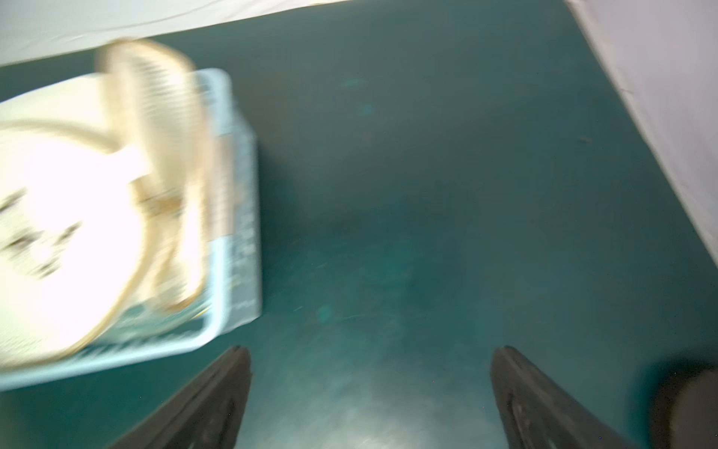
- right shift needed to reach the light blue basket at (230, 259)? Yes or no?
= no
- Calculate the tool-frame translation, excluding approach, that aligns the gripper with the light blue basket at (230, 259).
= 4.3 inches to the left; 1.0 inches down
